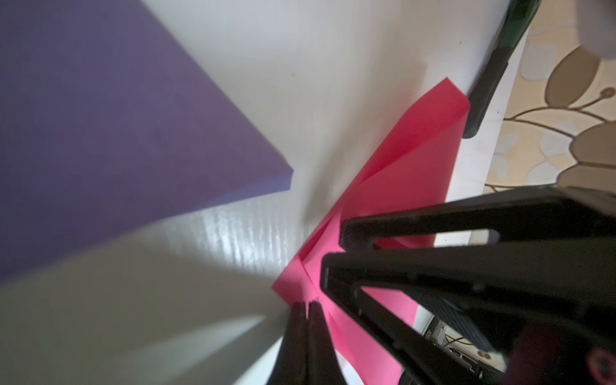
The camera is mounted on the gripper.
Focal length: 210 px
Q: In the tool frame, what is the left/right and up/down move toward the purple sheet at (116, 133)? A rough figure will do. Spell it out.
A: Four centimetres left / eight centimetres up.
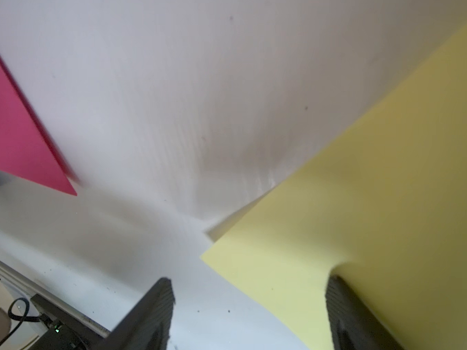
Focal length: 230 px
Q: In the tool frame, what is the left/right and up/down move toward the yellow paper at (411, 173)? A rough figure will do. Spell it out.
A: Five centimetres right / six centimetres up.
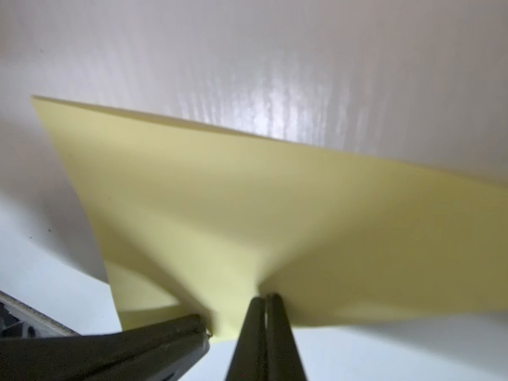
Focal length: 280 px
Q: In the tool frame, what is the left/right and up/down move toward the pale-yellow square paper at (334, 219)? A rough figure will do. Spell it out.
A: Two centimetres right / five centimetres up.
